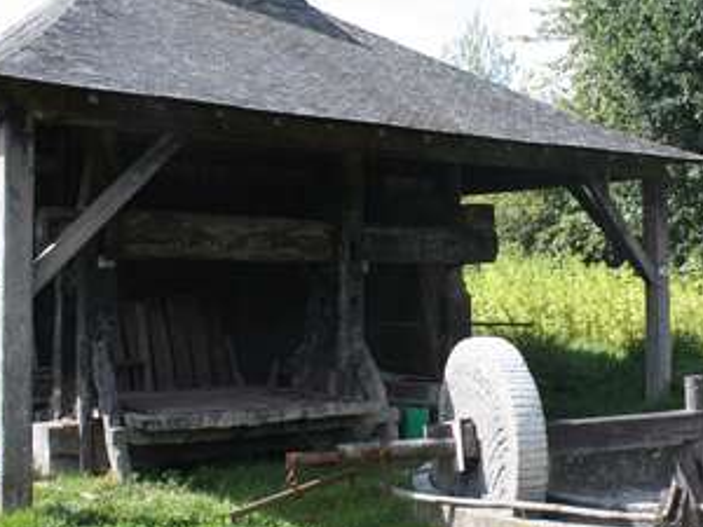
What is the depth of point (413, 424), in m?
9.609
